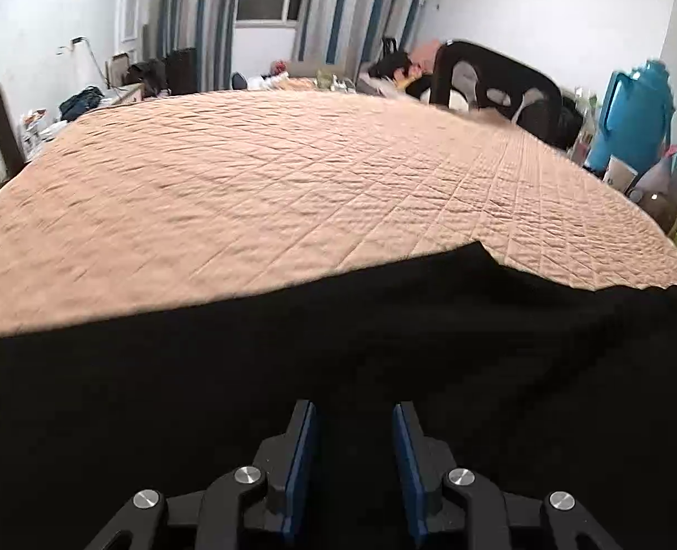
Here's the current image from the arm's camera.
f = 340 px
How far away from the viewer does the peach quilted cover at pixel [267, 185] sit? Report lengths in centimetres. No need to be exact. 26 cm
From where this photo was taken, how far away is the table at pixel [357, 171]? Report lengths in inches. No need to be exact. 12 in
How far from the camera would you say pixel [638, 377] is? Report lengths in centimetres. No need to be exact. 15 cm
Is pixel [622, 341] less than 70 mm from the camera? no
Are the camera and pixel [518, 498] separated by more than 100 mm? no
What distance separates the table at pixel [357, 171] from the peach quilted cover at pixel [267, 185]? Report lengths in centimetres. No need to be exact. 9 cm
